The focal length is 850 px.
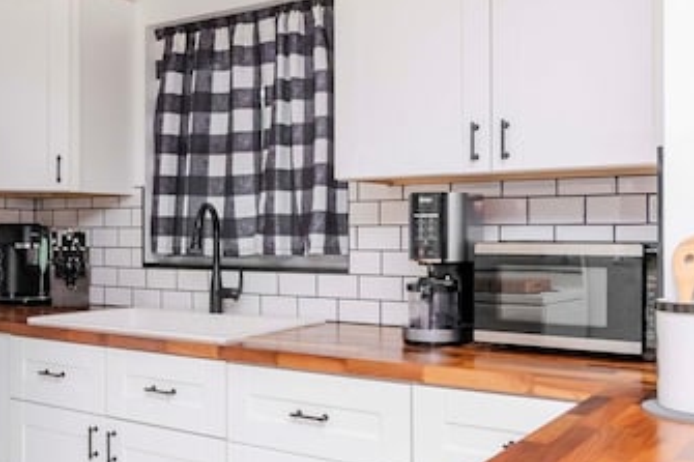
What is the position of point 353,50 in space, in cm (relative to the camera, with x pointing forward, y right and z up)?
(250, 1, 53)

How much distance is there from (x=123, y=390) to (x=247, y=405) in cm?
46

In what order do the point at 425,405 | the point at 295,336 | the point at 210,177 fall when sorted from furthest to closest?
the point at 210,177
the point at 295,336
the point at 425,405

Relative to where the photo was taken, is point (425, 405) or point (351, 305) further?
point (351, 305)

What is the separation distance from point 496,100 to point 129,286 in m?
1.77

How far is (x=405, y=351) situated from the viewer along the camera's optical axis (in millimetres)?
2231

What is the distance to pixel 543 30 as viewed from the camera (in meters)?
2.25

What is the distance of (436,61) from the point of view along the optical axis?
2379mm

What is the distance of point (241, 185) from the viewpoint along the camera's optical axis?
3.19 m

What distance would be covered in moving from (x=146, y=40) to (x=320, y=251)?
1.19 m

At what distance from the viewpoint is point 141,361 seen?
2459mm

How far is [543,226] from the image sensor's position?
2563 millimetres

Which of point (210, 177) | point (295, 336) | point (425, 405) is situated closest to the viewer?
point (425, 405)

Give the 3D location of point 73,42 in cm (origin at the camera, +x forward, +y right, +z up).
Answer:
(310, -103, 71)

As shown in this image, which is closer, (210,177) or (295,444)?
(295,444)

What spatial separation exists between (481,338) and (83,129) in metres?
1.73

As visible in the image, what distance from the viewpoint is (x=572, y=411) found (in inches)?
57.0

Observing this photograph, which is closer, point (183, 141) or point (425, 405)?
point (425, 405)

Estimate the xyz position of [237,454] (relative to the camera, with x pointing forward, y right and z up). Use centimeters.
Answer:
(229, -30, -61)

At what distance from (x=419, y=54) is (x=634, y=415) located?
1294 millimetres

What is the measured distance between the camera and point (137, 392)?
8.11ft

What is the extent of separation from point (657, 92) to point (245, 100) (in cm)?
155

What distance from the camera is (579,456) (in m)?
1.13
